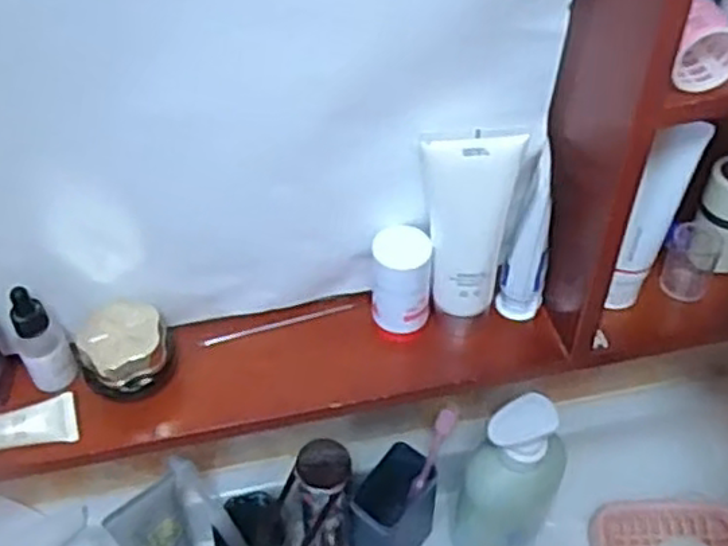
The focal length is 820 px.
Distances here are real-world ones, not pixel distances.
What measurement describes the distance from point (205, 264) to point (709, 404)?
0.509 meters

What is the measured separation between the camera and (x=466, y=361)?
1.868 feet

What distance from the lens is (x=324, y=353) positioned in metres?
0.550

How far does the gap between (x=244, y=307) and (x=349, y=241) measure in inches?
3.42

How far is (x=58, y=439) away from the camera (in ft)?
1.635

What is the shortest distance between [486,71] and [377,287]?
0.532ft

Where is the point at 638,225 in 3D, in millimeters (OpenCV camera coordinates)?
(166, -30, 510)

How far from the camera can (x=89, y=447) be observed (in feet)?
1.650

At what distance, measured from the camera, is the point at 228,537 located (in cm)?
67.2

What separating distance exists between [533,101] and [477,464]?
0.318m

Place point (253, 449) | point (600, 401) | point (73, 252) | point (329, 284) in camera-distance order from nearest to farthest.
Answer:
point (73, 252)
point (329, 284)
point (253, 449)
point (600, 401)

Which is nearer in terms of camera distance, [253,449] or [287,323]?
[287,323]

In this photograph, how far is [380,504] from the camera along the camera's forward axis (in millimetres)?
701

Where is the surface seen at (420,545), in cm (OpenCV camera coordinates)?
(4.8, 23.9, 75.7)

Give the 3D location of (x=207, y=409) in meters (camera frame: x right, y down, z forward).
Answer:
(-0.100, 0.086, 0.528)

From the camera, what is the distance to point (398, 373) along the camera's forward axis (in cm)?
56.3

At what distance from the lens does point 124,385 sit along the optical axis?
0.499m

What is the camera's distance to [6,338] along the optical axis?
1.653 ft

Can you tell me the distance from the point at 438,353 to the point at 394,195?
0.410ft

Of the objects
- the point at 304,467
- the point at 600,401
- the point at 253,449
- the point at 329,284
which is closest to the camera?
the point at 329,284

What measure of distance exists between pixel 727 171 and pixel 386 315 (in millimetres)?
239

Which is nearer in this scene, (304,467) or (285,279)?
(285,279)
